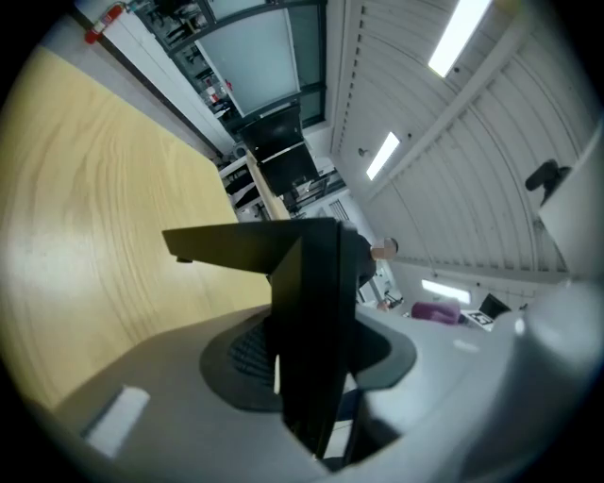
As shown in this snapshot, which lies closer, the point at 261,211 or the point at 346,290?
the point at 346,290

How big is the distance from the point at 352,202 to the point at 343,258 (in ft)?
16.359

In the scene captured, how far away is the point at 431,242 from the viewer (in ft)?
6.463

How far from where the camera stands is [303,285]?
2.95 inches

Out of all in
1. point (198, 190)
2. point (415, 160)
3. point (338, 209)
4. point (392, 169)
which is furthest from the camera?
point (338, 209)

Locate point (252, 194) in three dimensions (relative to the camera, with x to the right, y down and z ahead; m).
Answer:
(-0.755, -0.636, 2.012)

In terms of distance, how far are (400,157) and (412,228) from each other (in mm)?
1393

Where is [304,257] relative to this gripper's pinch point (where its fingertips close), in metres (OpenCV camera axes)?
(-0.007, -0.043, -0.035)

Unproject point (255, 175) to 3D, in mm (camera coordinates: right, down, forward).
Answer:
(-397, -511, 1097)

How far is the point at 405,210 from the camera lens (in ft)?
7.705

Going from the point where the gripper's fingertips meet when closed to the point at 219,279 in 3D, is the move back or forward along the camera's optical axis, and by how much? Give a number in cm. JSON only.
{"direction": "forward", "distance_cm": 10.2}

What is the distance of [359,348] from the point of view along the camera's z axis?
0.235 feet

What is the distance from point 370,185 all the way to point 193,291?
12.002 feet

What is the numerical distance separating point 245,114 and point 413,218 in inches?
140.31

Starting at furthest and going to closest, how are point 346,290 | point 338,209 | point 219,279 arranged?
point 338,209 → point 219,279 → point 346,290

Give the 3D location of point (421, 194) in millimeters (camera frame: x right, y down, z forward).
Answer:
(1850, -666, 1805)

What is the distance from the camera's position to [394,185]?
230.3cm

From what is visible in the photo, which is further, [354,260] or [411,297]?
[411,297]

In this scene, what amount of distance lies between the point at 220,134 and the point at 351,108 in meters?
2.484

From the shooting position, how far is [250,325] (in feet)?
0.253

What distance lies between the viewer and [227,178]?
2128 millimetres

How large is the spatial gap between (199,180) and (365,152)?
9.736 feet

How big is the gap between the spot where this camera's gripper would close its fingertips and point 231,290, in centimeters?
18.3

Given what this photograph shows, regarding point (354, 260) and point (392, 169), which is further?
point (392, 169)

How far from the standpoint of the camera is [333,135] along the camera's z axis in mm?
3119

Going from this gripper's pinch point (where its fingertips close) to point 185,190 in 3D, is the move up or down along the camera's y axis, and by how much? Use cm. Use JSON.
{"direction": "up", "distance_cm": 14.0}

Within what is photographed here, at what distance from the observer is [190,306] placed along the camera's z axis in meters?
0.140
